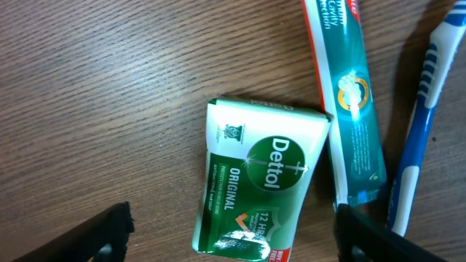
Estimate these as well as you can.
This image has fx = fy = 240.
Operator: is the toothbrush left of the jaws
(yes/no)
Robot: No
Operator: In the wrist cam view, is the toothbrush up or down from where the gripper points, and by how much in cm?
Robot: up: 6.5
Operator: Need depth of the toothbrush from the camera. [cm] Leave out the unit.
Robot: 10.6
